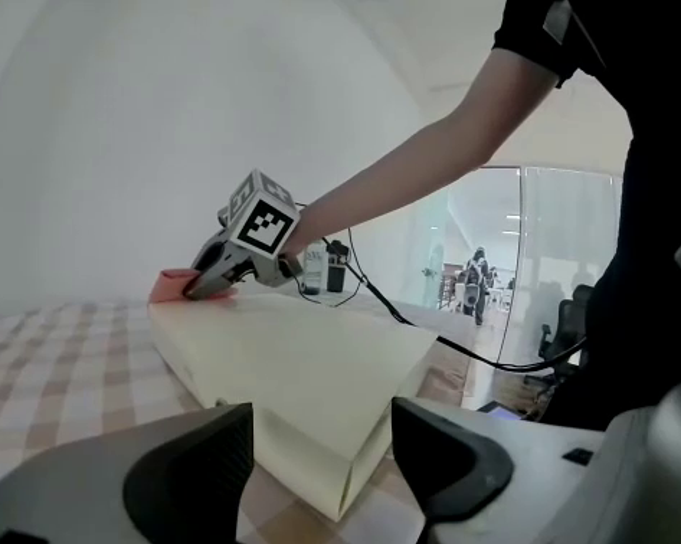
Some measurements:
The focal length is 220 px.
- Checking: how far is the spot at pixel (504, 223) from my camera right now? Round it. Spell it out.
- two hundred seventy-two centimetres
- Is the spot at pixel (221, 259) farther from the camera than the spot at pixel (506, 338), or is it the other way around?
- the spot at pixel (506, 338)
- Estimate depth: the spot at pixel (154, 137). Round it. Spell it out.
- forty centimetres
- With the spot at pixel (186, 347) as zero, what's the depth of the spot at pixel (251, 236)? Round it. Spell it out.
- eleven centimetres
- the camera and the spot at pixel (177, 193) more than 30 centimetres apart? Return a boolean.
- true
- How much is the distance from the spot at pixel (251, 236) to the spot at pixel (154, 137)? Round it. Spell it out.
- forty-nine centimetres
